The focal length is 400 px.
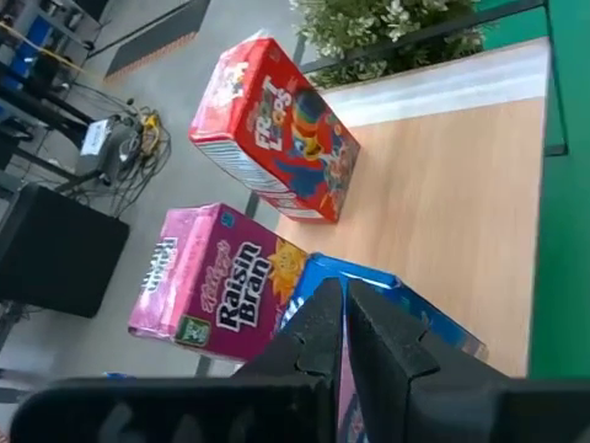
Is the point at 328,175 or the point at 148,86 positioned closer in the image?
the point at 328,175

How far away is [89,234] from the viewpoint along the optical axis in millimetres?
2192

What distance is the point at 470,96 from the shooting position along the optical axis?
0.278 metres

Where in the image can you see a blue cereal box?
(432, 320)

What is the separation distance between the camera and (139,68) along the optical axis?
3292mm

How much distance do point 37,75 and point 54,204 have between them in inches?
66.89

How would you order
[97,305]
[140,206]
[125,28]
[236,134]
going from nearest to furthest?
[236,134]
[97,305]
[140,206]
[125,28]

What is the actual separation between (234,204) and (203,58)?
4.339ft

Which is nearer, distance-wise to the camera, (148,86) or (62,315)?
(62,315)

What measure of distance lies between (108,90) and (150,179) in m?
1.555

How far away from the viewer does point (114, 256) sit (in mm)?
2292

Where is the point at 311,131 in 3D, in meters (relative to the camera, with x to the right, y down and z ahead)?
(0.011, -0.062, 0.273)

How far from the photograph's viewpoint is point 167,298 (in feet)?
0.614

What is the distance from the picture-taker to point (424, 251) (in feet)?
0.832

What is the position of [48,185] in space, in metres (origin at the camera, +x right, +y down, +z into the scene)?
(-1.795, -0.264, 2.939)

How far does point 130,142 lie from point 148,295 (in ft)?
9.082

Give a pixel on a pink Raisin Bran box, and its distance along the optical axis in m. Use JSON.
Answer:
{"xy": [221, 286], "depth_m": 0.199}

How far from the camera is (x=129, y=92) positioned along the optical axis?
321.9cm

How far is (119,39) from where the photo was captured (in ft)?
12.662
